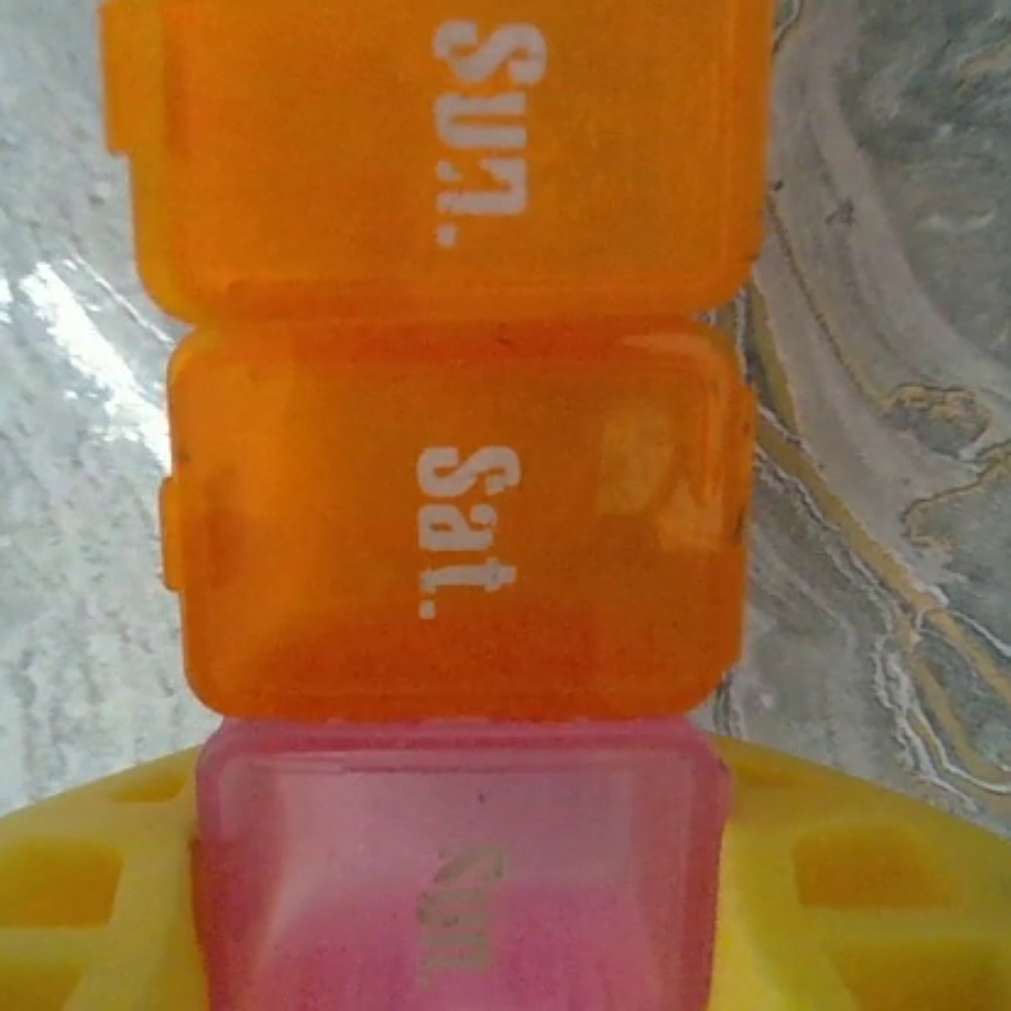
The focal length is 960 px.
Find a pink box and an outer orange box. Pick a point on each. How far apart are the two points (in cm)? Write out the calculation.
Pink box: at (446, 865), depth ≈ 7.0 cm
Outer orange box: at (424, 520), depth ≈ 6.6 cm
Offset across the image ≈ 2.6 cm
Depth offset = 7.0 - 6.6 = 0.4 cm
Straight-line distance = √(offset across the image² + depth offset²) = √(2.6² + 0.4²) = 2.6 cm
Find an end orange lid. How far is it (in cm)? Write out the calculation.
Pixel: (429, 82)
Edge pixels: (108, 78), (764, 78)
Apparent size = 764 - 108 = 656 px
Physical size ≈ 4.2 cm
Depth = focal length × physical size / apparent size = 960 × 4.2 / 656 = 6.1 cm
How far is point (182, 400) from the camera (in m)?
0.066
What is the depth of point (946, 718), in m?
0.101
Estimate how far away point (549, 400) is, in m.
0.064
